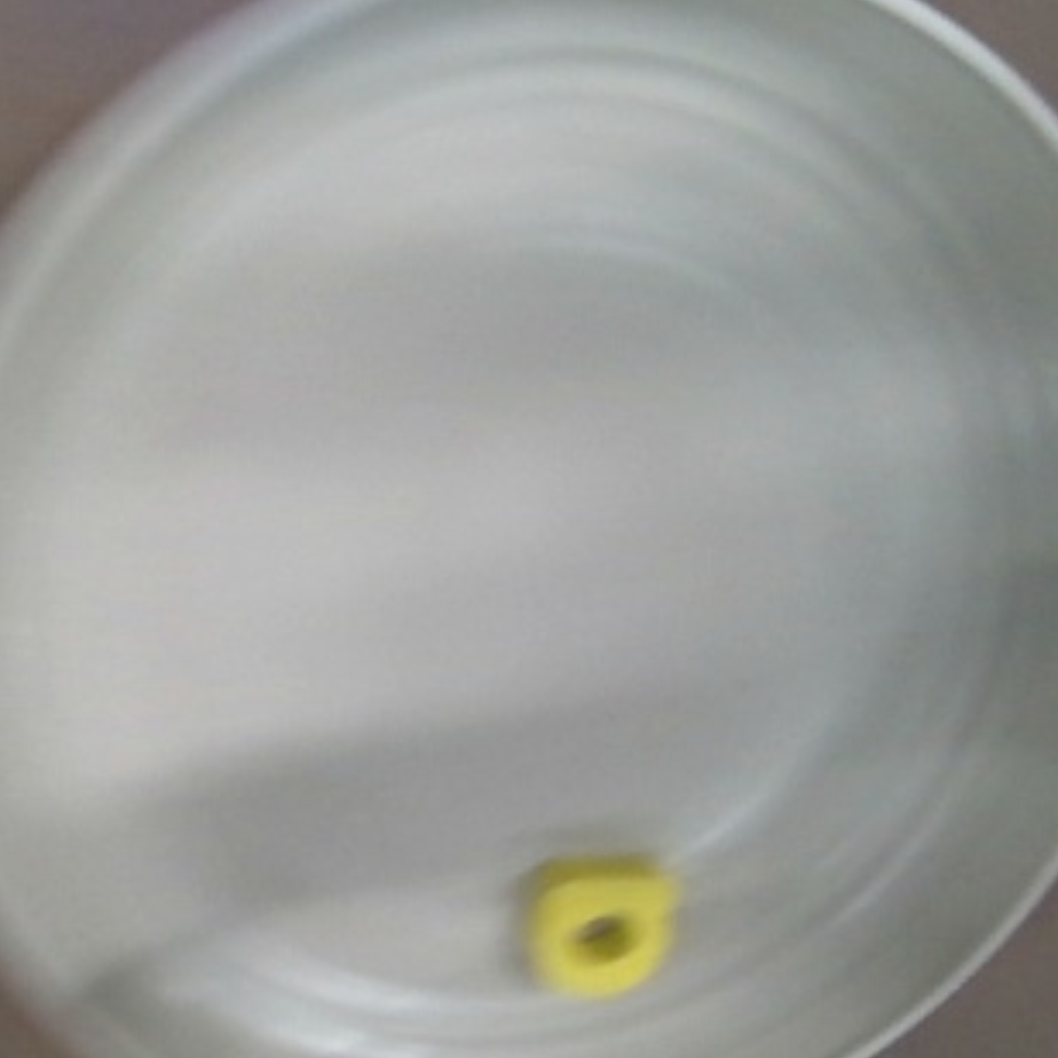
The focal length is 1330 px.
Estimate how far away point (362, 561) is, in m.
0.21
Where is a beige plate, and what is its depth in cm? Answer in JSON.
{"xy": [91, 431], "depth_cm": 19.3}
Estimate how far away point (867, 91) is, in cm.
18.5
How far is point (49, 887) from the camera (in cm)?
21.2
